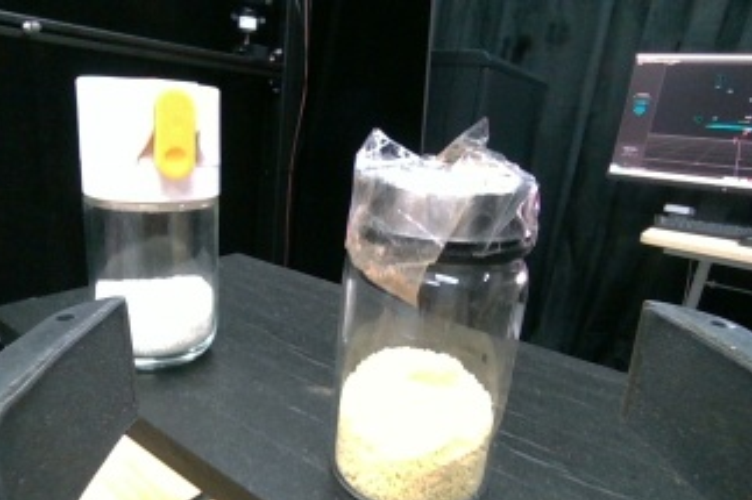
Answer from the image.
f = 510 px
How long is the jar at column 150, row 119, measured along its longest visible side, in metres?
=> About 0.127 metres.
